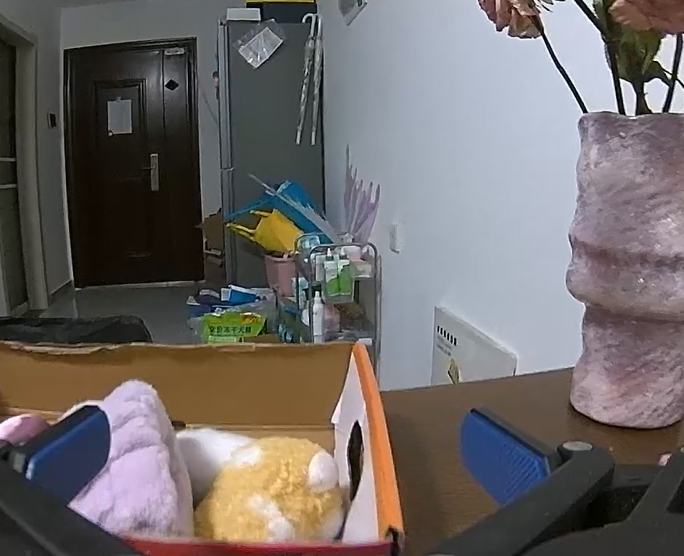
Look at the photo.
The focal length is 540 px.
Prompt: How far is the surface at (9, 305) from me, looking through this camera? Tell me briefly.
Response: Maybe 3.10 m.

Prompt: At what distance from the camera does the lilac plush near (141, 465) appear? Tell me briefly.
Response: The depth is 0.20 m.

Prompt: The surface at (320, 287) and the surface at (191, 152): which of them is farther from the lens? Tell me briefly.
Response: The farther one is the surface at (191, 152).

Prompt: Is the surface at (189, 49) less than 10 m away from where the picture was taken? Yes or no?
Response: yes

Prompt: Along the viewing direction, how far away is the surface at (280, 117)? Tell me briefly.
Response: It's about 2.79 m away.

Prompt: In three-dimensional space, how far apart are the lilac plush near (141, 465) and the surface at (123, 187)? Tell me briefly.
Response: 4.52 m

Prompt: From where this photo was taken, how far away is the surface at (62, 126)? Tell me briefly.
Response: 4.02 m, roughly.

